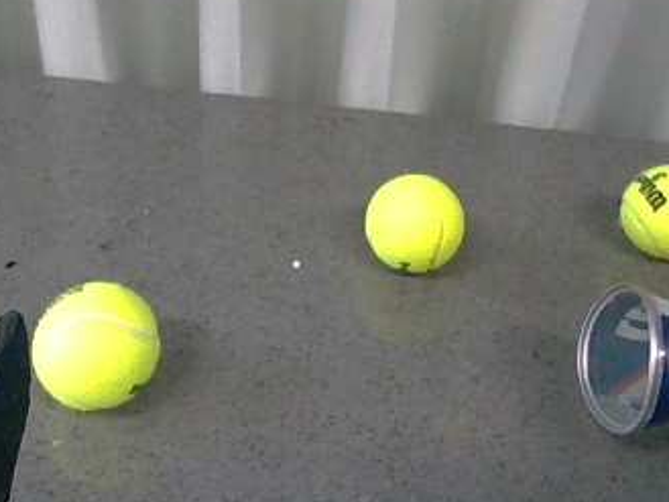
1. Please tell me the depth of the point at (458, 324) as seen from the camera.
532 mm
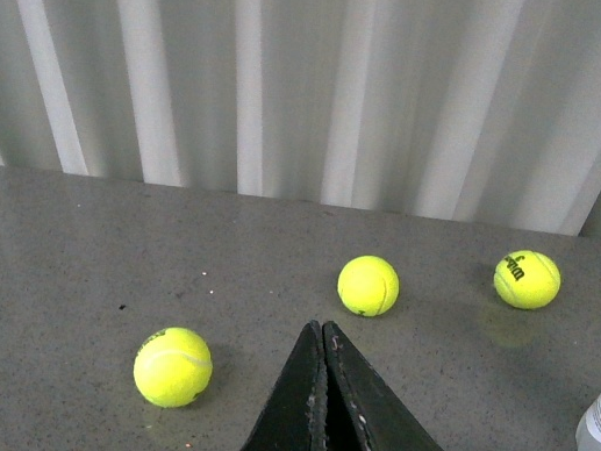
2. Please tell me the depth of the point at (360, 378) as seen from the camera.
79 mm
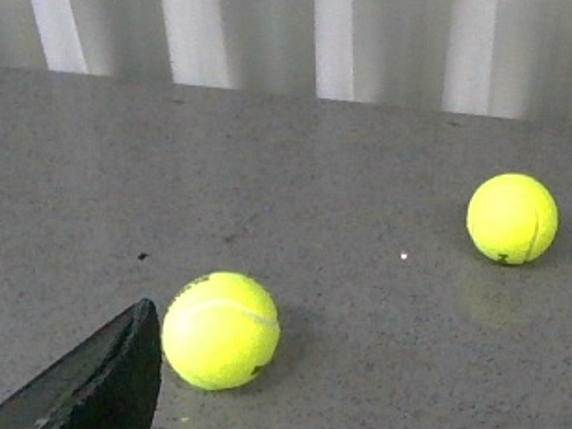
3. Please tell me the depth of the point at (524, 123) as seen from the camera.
734 mm
